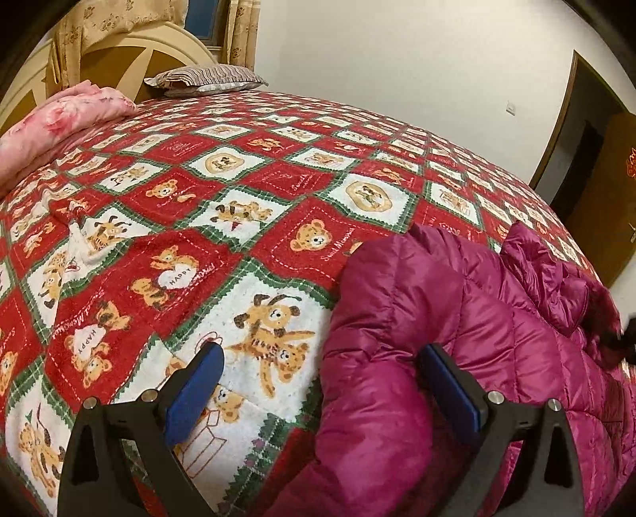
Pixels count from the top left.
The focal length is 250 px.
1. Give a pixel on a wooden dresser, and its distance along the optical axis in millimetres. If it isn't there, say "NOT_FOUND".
NOT_FOUND
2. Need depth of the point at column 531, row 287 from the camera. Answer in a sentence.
It's about 152 mm away.
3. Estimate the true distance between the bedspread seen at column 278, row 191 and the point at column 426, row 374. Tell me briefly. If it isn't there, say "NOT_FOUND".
Around 201 mm.
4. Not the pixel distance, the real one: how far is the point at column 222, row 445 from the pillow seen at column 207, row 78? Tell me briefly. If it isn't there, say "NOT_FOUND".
Around 1223 mm.
